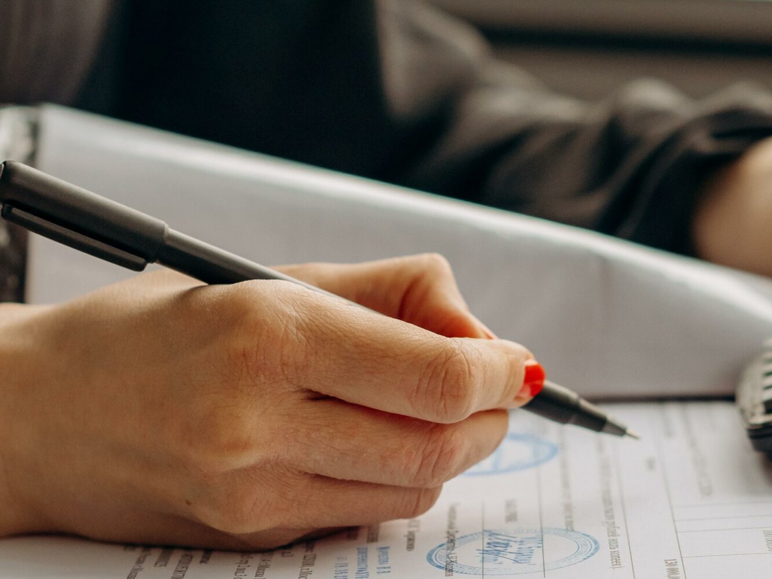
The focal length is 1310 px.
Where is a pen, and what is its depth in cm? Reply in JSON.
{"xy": [188, 259], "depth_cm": 29.0}
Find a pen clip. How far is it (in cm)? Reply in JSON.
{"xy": [73, 238], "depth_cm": 27.7}
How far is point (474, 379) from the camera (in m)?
0.286
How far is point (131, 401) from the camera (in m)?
0.285
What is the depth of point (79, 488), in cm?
29.5
